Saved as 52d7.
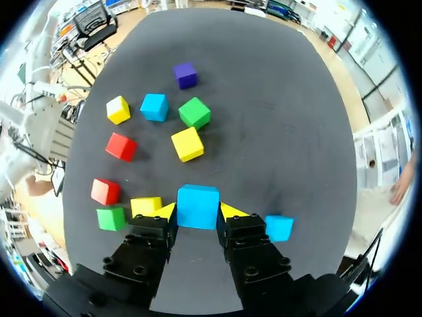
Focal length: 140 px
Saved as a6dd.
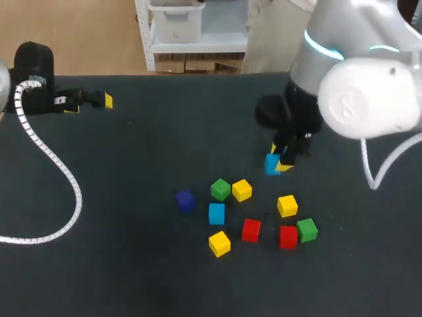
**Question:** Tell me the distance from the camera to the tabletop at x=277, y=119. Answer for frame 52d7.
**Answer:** 19.9 cm

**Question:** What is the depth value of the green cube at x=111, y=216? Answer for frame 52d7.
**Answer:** 13.9 cm

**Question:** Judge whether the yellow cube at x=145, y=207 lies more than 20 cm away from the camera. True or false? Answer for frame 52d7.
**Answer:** False

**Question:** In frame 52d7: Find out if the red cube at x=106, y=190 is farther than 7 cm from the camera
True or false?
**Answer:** True

